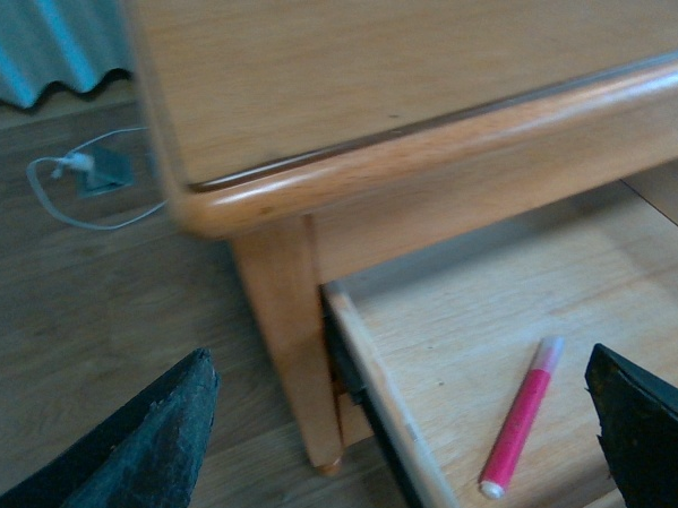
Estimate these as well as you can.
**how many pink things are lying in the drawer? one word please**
one

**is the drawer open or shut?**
the drawer is pulled open.

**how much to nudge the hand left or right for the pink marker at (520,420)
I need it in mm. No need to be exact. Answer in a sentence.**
I need to move sideways to line up with the pink marker at (520,420), and the move is 109 mm right.

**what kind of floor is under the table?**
dark wood-look floor

